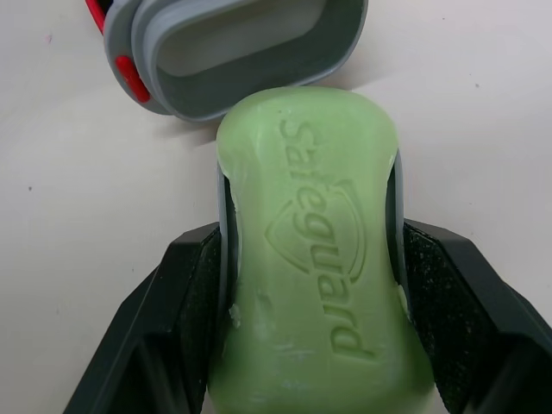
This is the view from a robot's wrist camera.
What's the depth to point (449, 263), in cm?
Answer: 6.6
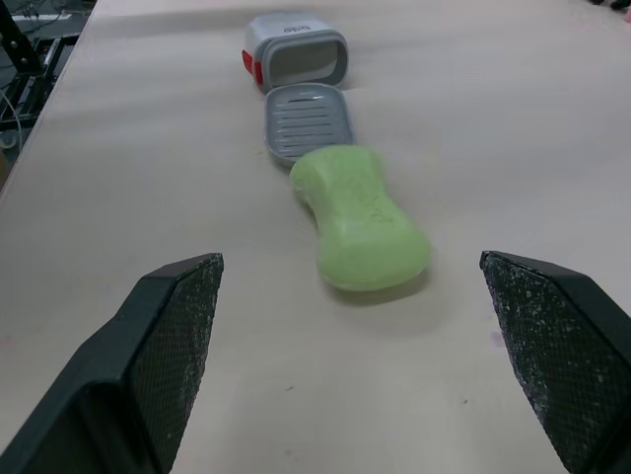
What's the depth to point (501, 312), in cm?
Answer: 9.6
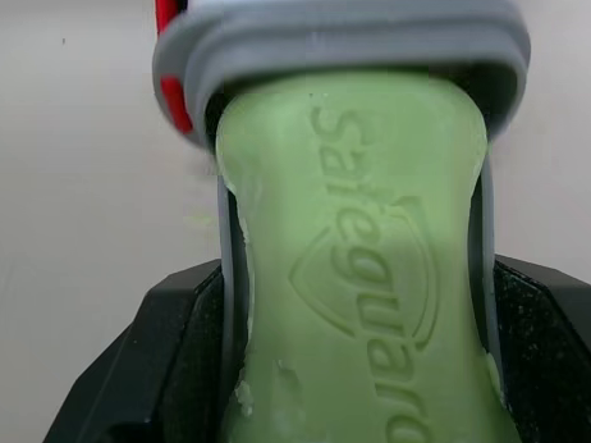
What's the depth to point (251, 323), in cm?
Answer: 7.6
